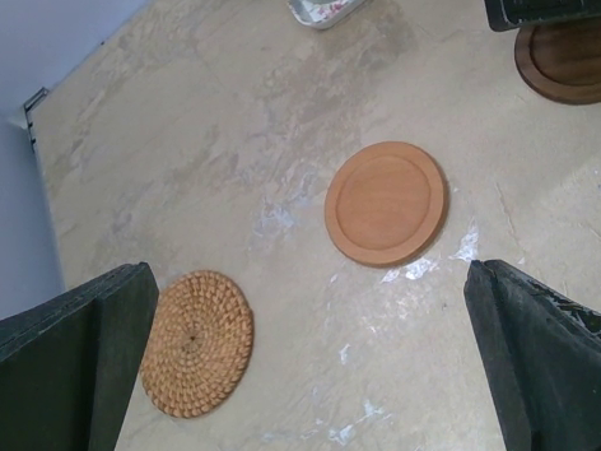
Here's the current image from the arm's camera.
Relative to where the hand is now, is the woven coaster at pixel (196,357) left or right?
left
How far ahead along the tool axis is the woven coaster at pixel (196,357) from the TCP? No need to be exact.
95 millimeters
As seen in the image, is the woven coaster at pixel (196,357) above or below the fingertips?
below
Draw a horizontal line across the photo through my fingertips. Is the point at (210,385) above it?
no
